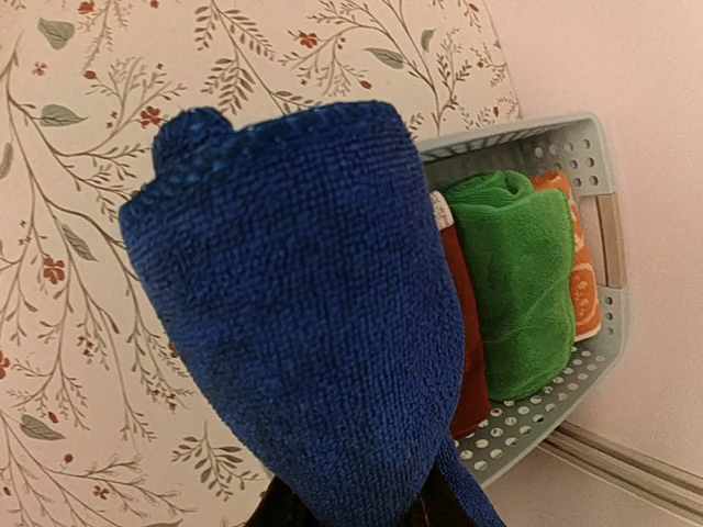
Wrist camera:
Question: What is the distance between the camera and the surface at (149,512)?
Answer: 19.5 cm from the camera.

Question: From the camera's point of view, how much farther is the surface at (515,141) than the surface at (57,211)?
Answer: Roughly 12.6 cm farther from the camera.

Question: The surface at (75,382) — depth?
Answer: Roughly 17.5 cm from the viewpoint.

Question: The surface at (291,51) is further than the surface at (398,127) by how much?
Answer: 15.5 cm behind.

Question: the depth at the surface at (372,254)?
Answer: I'd estimate 5.6 cm.

Question: How far is the surface at (75,382) away from the surface at (149,512)?
Answer: 10.8 cm

